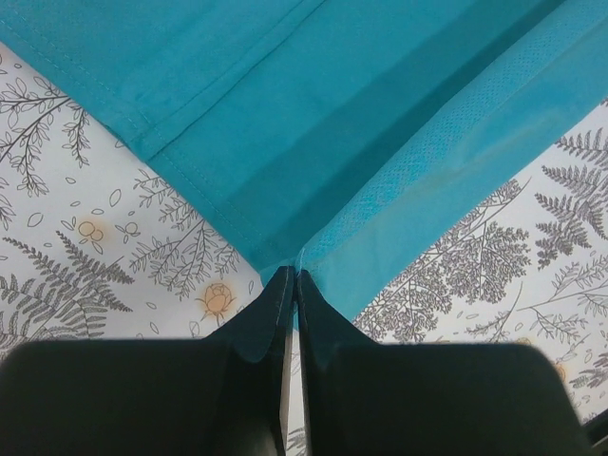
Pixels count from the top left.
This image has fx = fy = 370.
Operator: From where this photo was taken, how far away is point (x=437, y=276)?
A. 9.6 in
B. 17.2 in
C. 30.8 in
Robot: A
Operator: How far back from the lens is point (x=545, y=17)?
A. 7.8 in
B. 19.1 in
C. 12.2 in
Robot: A
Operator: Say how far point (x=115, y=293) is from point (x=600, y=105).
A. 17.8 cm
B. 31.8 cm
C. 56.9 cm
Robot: B
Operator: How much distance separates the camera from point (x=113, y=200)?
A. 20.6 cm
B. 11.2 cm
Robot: A
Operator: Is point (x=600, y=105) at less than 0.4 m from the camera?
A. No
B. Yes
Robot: B
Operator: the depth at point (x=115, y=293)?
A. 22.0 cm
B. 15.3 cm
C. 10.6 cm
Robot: A
